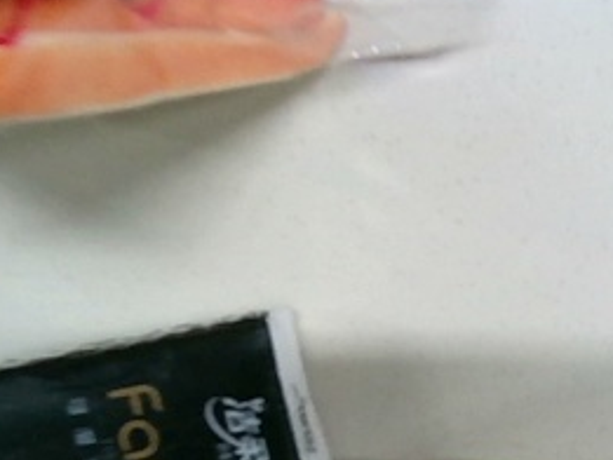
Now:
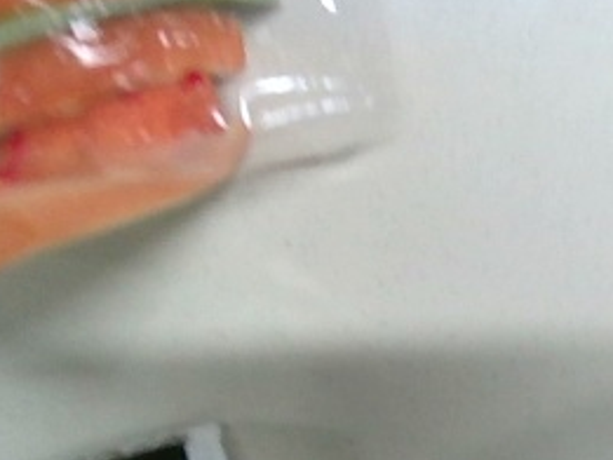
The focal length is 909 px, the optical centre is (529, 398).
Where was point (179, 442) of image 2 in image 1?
[260, 316]
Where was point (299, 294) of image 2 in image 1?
[379, 187]
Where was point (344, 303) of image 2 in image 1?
[421, 200]
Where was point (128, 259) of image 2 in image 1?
[213, 140]
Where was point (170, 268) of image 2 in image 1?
[254, 152]
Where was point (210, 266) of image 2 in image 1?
[294, 153]
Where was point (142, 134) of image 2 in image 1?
[260, 3]
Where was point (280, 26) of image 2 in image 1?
out of view
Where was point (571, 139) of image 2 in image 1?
out of view
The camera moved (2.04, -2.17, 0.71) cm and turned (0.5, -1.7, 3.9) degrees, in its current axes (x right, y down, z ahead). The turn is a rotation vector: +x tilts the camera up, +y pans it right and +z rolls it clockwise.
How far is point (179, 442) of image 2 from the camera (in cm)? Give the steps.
In image 1: (260, 316)
Lens distortion: small
With the camera's turn undone = (260, 316) rotated by (-0.5, 1.7, -3.9) degrees = (285, 342)
Parallax in x = 285 - 179 = 106 px
Pixels from centre = 285 - 529 = -244 px
Depth = (focal length * move right - pixels from centre * move ahead) / parallax = (909 * 2.04 - (-244) * 0.71) / 106 = (1854.36 - (-173.24)) / 106 = 2027.6 / 106 = 19.1 cm
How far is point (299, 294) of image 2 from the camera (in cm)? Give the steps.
In image 1: (379, 187)
Lens distortion: small
With the camera's turn undone = (379, 187) rotated by (-0.5, 1.7, -3.9) degrees = (393, 206)
Parallax in x = 393 - 299 = 94 px
Pixels from centre = 393 - 529 = -136 px
Depth = (focal length * move right - pixels from centre * move ahead) / parallax = (909 * 2.04 - (-136) * 0.71) / 94 = (1854.36 - (-96.56)) / 94 = 1950.92 / 94 = 20.8 cm
